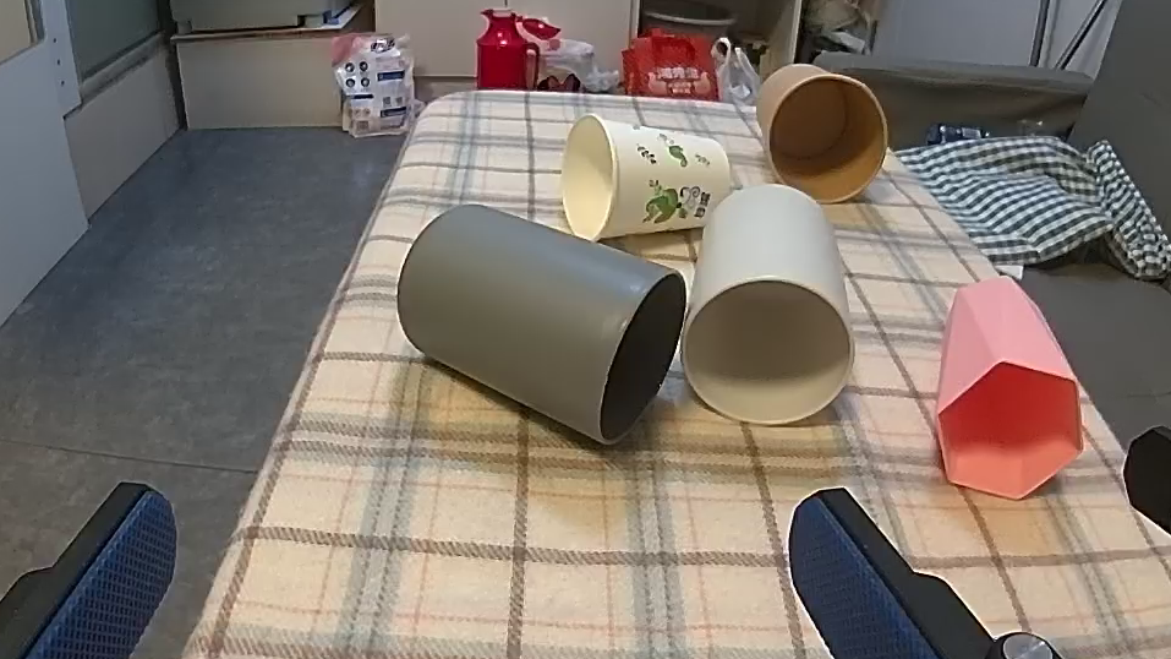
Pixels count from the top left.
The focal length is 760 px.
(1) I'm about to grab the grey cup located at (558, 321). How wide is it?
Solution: Best guess: 6.5 cm.
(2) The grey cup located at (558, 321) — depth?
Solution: Roughly 26.5 cm from the viewpoint.
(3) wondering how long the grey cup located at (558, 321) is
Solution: close to 11.6 cm
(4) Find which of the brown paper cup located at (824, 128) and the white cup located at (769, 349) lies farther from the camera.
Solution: the brown paper cup
